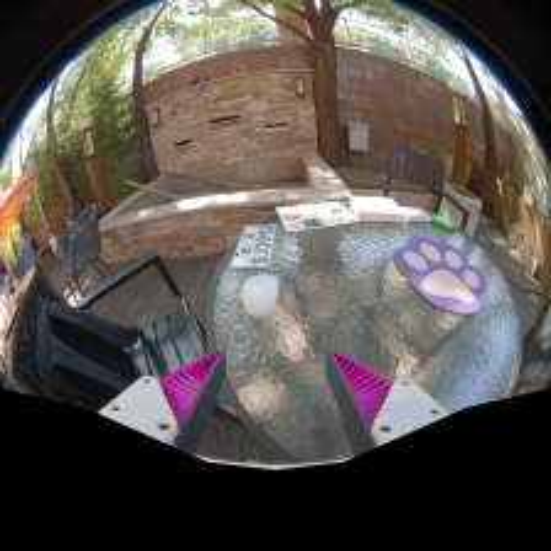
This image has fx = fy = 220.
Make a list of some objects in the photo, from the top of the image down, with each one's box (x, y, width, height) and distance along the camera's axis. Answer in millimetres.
- gray utility box: [347, 123, 22, 30]; 2518 mm
- black patio chair: [381, 145, 89, 86]; 1188 mm
- white box: [349, 197, 59, 27]; 557 mm
- white sign: [276, 202, 81, 29]; 592 mm
- green marker: [430, 214, 28, 17]; 519 mm
- white sign: [231, 224, 45, 44]; 488 mm
- purple paw print mat: [394, 236, 93, 79]; 367 mm
- white plastic cup: [241, 273, 37, 44]; 343 mm

